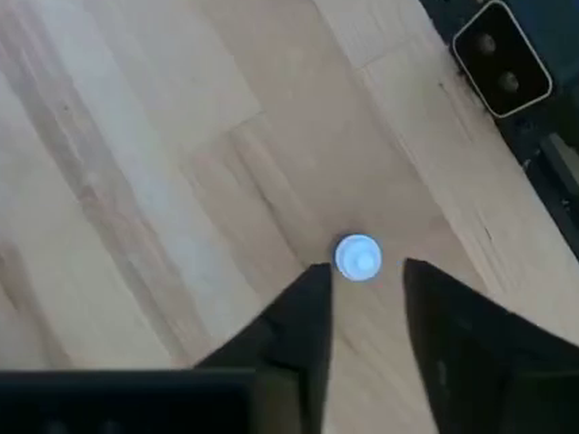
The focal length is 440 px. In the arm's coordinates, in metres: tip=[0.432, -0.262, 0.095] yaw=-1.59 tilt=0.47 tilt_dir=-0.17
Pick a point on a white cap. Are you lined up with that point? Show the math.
White cap: at (357, 250)
Where the gripper would land: (342, 263)
Offset right in the image ≈ 0.006 m
Offset up in the image ≈ 0.005 m
Image right, in the arm's axes = (cos(yaw), sin(yaw)) = (cos(-1.59), sin(-1.59)) = (-0.019, -1.000)
Image up, in the arm's axes = (-sin(yaw), cos(yaw)) = (1.000, -0.019)
Move = offset right × image right + offset up × image up = 0.006 × (-0.019, -1.000) + 0.005 × (1.000, -0.019) = (0.005, -0.006) m
Target = tip + move = (0.432, -0.262) + (0.005, -0.006) = (0.437, -0.268) m
Length of the move = √(0.005² + (-0.006)²) = 0.008 m
Lined up (within 0.02 m)? 0.008 < 0.02, so yes
